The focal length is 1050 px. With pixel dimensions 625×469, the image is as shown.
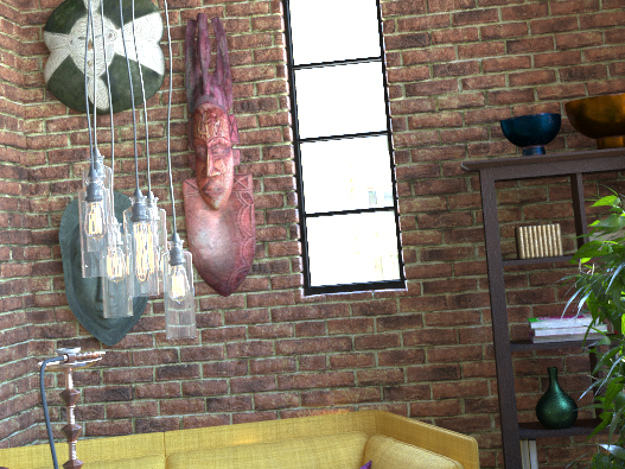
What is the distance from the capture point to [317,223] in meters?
4.34

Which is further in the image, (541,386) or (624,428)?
(541,386)

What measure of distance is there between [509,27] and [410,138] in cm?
59

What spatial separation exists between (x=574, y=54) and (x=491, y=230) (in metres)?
0.85

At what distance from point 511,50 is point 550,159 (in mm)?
598

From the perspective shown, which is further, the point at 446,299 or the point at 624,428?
the point at 446,299

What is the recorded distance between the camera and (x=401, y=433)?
3959 millimetres

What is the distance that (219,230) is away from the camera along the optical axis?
421cm

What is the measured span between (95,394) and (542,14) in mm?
2354

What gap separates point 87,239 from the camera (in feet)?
8.50

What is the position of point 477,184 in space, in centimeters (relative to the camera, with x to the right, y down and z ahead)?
(65, -20, 412)

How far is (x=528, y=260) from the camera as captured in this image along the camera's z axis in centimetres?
377

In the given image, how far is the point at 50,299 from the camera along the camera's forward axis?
171 inches

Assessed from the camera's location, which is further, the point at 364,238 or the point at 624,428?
the point at 364,238

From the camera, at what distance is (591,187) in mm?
4061

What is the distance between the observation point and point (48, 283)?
435cm

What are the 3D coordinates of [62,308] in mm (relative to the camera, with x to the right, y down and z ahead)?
(-1029, 299, 4358)

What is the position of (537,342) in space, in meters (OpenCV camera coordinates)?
(0.81, 0.38, 3.82)

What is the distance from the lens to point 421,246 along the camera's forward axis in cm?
416

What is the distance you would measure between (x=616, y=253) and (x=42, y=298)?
2475 mm

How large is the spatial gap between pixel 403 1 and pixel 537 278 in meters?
1.21
